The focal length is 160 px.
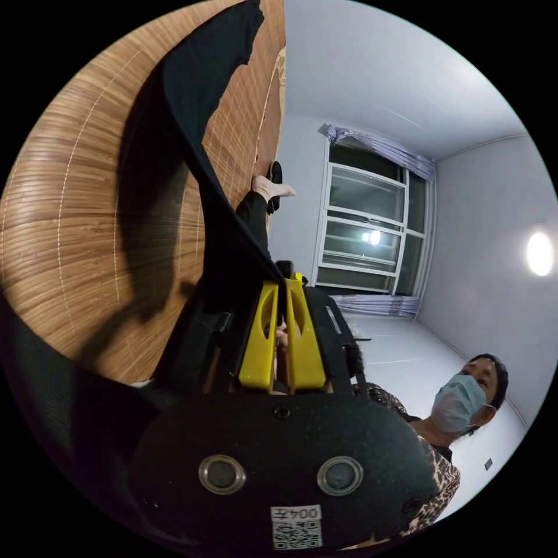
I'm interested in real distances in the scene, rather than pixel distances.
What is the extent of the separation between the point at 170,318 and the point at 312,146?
2.614m

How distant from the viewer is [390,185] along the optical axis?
1988 millimetres

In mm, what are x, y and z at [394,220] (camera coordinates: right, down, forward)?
(1809, -1018, 2119)

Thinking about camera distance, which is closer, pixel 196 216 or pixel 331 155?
pixel 196 216

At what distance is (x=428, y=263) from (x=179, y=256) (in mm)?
3310

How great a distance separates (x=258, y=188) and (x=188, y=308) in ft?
1.956

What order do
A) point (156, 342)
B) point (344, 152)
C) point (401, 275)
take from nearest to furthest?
point (156, 342) → point (344, 152) → point (401, 275)

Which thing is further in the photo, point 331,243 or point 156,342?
point 331,243

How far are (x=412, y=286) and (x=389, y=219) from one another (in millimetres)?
1297

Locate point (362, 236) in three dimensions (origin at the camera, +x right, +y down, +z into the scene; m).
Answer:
(1.225, -0.712, 2.235)

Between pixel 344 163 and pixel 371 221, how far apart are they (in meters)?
0.972

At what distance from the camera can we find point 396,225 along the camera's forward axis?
2.129 metres

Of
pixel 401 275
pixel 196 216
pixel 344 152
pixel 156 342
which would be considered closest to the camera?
pixel 156 342

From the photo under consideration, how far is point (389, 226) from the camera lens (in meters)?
2.147

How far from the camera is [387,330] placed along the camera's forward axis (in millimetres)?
1997

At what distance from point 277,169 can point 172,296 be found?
1138 mm

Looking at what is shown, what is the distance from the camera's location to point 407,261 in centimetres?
229.2

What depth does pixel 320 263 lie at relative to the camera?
2.278m

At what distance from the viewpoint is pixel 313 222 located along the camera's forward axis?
6.893ft

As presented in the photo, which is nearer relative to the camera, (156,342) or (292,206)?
(156,342)

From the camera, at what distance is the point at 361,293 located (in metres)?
2.423

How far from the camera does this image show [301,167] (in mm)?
1901

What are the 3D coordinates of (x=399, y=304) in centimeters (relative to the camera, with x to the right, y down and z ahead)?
(195.6, 32.9, 228.0)
